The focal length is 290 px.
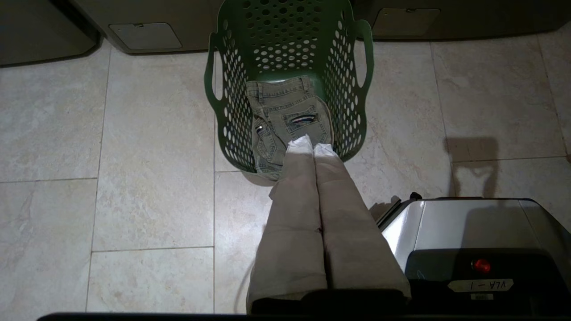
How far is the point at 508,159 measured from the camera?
0.803m

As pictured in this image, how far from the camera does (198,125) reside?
840 mm

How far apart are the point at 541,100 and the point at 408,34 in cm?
43.3

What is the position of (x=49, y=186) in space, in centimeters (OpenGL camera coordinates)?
(-66.0, -6.7, -81.1)

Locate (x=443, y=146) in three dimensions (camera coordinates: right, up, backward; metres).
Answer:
(0.449, 0.046, -0.815)

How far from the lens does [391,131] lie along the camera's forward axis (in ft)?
2.715

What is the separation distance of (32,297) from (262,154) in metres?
0.698

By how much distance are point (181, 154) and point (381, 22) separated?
663 millimetres

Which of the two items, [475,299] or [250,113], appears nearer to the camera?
[475,299]

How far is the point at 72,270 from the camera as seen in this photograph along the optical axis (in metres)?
0.760

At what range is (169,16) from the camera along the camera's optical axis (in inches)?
28.51

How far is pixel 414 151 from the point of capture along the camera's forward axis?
0.814 metres

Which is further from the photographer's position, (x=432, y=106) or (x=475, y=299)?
(x=432, y=106)

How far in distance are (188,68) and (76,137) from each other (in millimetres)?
381

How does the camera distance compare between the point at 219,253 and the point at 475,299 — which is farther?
the point at 219,253

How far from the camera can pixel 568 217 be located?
0.767 meters

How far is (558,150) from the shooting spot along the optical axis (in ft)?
2.637

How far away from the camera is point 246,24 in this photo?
660 mm

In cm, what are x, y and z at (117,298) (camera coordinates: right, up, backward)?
(-42.8, -35.1, -74.1)

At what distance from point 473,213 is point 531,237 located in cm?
10.8

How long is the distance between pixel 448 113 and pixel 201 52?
0.756 m
